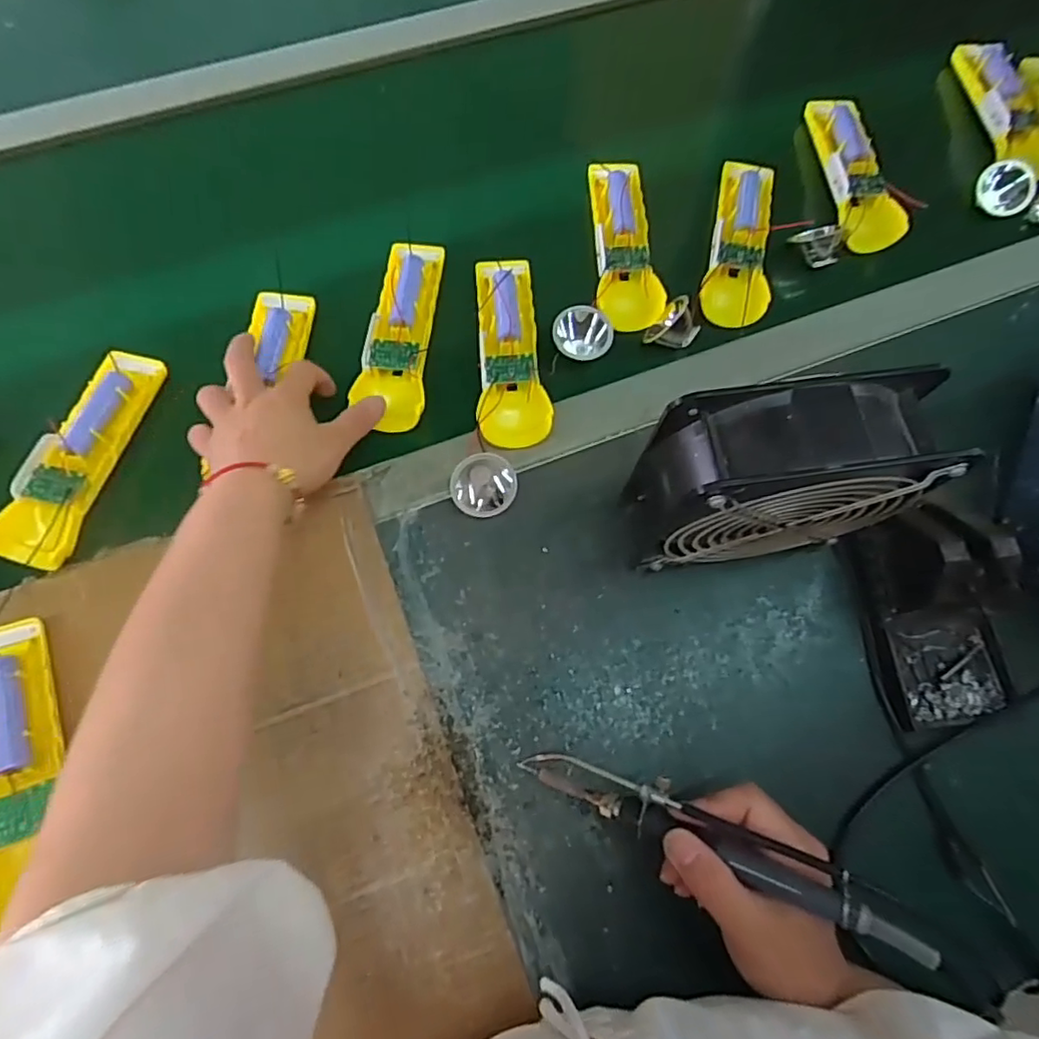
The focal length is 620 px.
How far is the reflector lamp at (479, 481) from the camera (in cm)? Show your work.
Opposite edges: (449, 485), (518, 485)
Actual size ≈ 4.9 cm
Size in pixels = 518 - 449 = 69 px
Depth = focal length × actual size / size in pixels = 620 × 4.9 / 69 = 44.0 cm
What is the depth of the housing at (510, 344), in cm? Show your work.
Opposite edges: (514, 260), (514, 450)
Actual size ≈ 14.4 cm
Size in pixels = 450 - 260 = 190 px
Depth = focal length × actual size / size in pixels = 620 × 14.4 / 190 = 47.0 cm
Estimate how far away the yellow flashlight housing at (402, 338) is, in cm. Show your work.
Opposite edges: (409, 243), (383, 434)
Actual size ≈ 14.8 cm
Size in pixels = √((409 - 383)² + (434 - 243)²) = 193 px
Depth = focal length × actual size / size in pixels = 620 × 14.8 / 193 = 47.5 cm
